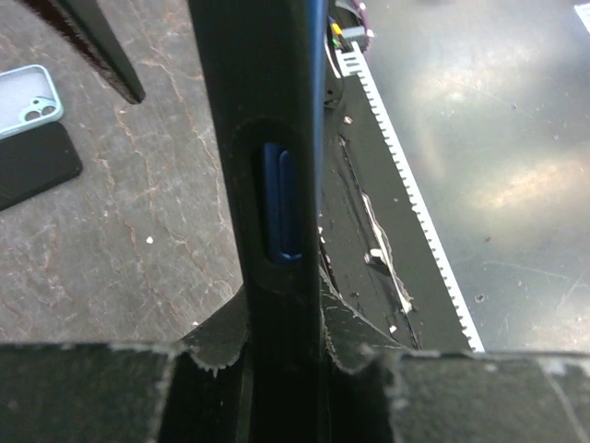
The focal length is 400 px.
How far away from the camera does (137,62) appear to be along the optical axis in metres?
0.48

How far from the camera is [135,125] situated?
45.0 centimetres

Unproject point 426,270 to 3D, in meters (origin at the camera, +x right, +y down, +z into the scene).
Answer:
(0.141, 0.053, 0.429)

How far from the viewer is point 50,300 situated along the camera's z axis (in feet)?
1.26

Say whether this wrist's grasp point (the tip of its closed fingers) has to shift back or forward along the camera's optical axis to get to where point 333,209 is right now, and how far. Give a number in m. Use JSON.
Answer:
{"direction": "forward", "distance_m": 0.292}

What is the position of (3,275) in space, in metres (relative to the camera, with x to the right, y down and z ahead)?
(-0.287, 0.053, 0.386)

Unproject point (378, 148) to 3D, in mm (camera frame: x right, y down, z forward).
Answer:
(98, -86, 469)

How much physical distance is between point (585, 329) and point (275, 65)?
1.670 ft

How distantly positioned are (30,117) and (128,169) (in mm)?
126

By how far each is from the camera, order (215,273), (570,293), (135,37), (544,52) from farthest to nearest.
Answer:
(544,52) → (135,37) → (570,293) → (215,273)

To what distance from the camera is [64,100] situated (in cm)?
45.1

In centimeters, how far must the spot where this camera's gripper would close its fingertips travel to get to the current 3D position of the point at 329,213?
29.4

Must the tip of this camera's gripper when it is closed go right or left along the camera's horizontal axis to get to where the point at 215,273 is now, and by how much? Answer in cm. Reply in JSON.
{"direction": "left", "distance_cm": 7.9}

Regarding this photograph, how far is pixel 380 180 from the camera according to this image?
0.46 m

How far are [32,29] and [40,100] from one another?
10.5 centimetres

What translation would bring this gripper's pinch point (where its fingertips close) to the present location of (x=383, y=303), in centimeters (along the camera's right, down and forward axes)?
(9.5, 6.6, 26.5)

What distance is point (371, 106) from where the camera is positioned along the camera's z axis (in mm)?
486

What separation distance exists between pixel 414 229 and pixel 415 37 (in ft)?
0.88

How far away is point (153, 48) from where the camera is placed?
1.589 ft

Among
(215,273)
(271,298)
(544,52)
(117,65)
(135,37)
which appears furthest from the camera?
(544,52)

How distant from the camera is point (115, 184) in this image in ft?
1.40

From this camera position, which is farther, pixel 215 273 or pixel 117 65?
pixel 215 273

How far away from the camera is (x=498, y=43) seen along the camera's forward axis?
0.54m

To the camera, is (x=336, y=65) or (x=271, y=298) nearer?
(x=271, y=298)

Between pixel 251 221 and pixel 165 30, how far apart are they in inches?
20.14

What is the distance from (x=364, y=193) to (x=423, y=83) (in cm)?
17.7

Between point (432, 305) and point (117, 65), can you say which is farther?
point (432, 305)
